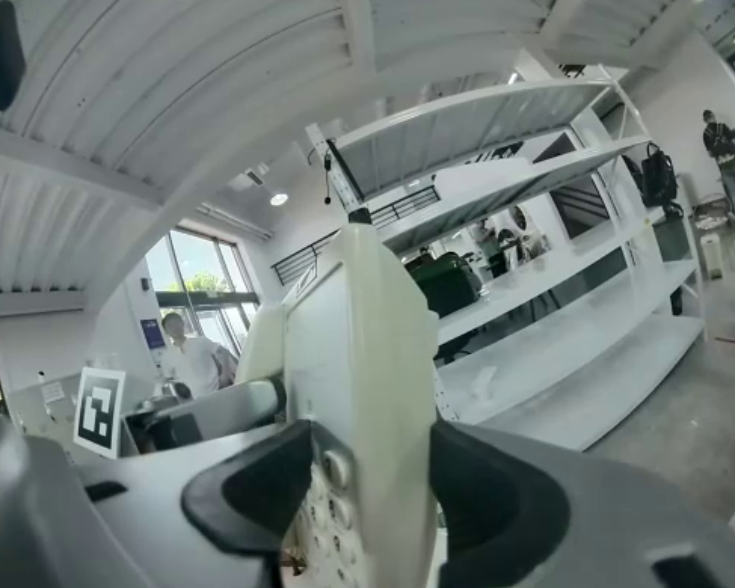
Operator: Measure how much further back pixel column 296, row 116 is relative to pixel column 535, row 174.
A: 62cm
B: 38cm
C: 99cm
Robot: A: 62cm
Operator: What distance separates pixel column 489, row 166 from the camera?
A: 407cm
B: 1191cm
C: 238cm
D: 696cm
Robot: A: 407cm
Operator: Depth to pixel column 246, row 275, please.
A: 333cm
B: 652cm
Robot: B: 652cm
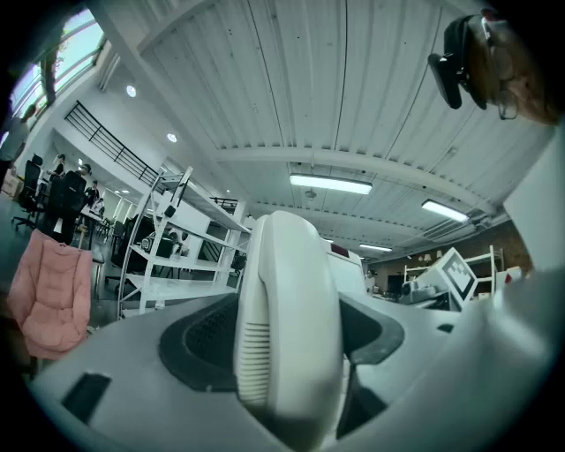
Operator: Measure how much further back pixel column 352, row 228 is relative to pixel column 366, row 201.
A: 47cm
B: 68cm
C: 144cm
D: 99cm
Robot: C: 144cm
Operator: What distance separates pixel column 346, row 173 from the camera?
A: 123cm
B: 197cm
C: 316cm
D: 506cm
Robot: B: 197cm
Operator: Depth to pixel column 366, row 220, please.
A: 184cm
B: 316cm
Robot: B: 316cm
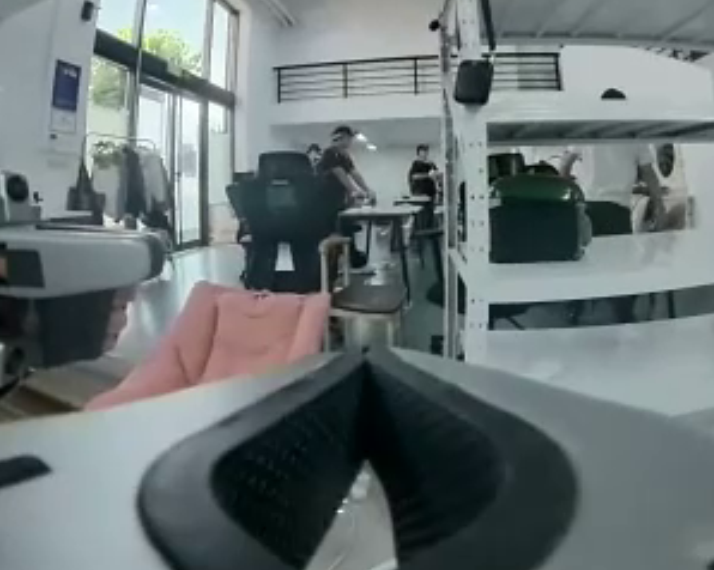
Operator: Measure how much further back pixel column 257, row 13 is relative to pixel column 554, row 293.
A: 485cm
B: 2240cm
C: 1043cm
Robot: A: 485cm
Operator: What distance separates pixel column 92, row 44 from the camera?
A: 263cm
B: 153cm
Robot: A: 263cm
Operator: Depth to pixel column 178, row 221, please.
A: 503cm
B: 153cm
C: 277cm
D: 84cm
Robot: A: 503cm
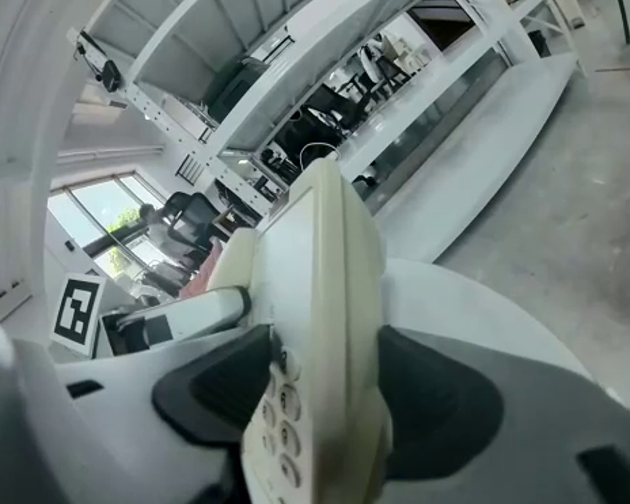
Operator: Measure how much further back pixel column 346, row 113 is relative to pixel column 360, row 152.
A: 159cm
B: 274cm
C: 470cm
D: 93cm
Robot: A: 159cm
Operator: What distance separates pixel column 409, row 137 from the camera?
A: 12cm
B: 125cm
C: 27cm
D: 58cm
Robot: B: 125cm
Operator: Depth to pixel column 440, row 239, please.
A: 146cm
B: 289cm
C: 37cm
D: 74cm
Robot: D: 74cm
